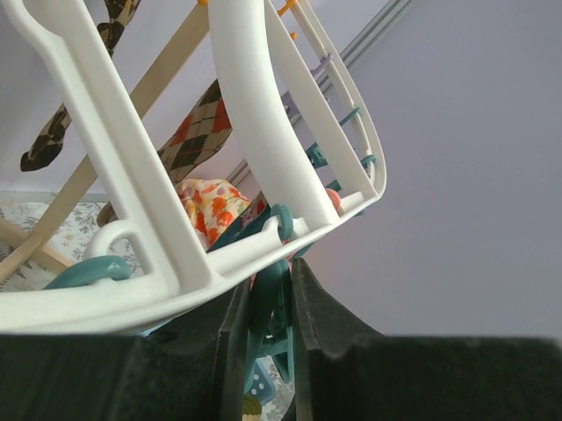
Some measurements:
lens-to-point at 409,144 distance	84.4 cm
the point at 529,186 z-depth	74.1 cm
the point at 484,308 vs the point at 186,231 nearer	the point at 186,231
the point at 31,83 compared to the point at 464,266, nearer	the point at 31,83
measured depth of the point at 315,231	14.5 cm
estimated 3D distance, the point at 315,231 to the point at 186,231	5.6 cm
